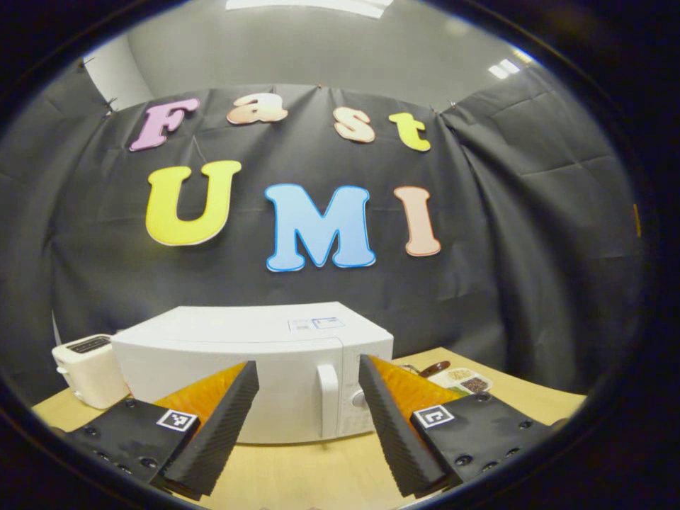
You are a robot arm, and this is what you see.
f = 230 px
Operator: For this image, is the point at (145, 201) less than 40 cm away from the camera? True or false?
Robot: false
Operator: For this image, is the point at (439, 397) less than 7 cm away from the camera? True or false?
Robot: false
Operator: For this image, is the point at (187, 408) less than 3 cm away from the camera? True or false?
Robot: false
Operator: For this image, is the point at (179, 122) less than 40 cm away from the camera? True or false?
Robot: false
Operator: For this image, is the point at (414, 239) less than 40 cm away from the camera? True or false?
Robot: false
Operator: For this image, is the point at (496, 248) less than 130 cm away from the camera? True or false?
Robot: true
